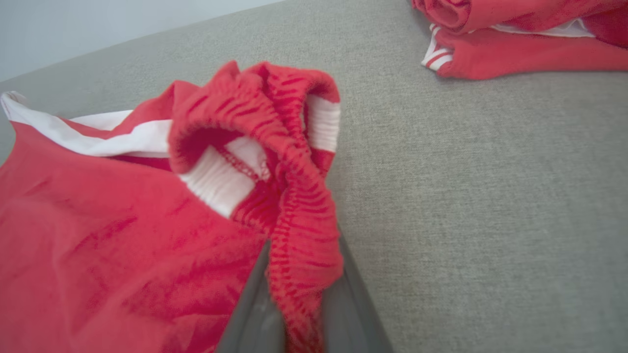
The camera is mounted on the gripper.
Prompt: distance pixel x=527, y=333 and pixel x=460, y=96
[centimeters] Use a full sentence.
Response: Pixel x=527, y=333 and pixel x=460, y=96 are 13.8 cm apart.

Prompt: Looking at this photo, what's the depth of pixel x=523, y=52, in centimeters? Use a full sentence.
Response: Relative to the camera, pixel x=523, y=52 sits at a depth of 15.2 cm.

Prompt: What depth would a depth sensor at the camera report for pixel x=435, y=301, in centimeters? Use a full sentence.
Response: Pixel x=435, y=301 appears at a camera distance of 11.0 cm.

Prompt: Which is the far one, pixel x=519, y=47 or pixel x=527, y=333? Use a full sentence.
Response: Of pixel x=519, y=47 and pixel x=527, y=333, the one farther from the camera is pixel x=519, y=47.

